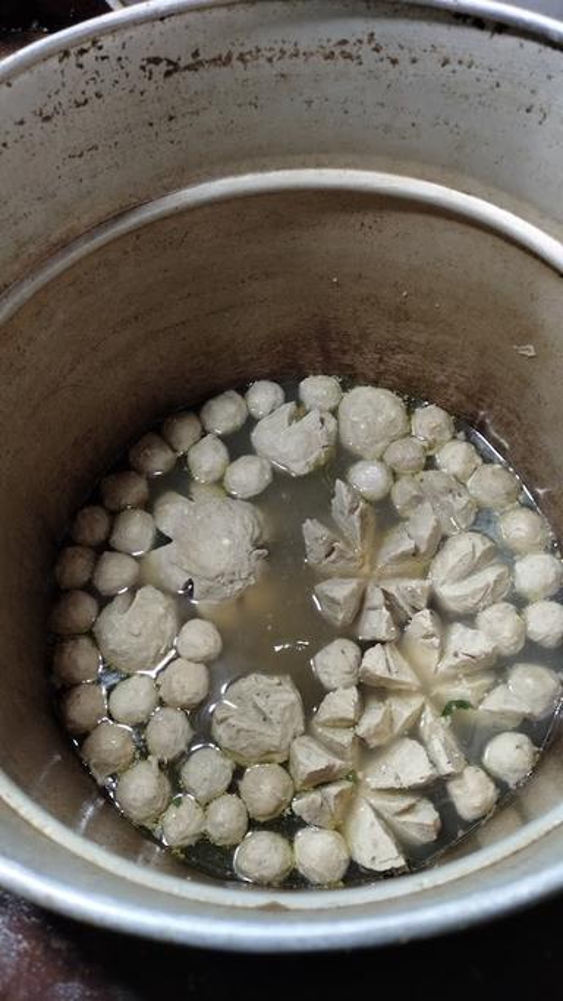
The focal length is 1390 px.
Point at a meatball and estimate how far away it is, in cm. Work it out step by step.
Pixel: (137, 629)
Edges: (109, 661), (166, 595)
Apparent size = sqrt((166 - 109)**2 + (661 - 595)**2) = 87 px
Physical size ~ 5.6 cm
Depth = focal length * physical size / apparent size = 1390 * 5.6 / 87 = 89.5 cm
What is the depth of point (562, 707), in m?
0.89
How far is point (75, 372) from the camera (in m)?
0.91
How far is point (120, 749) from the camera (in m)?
0.86
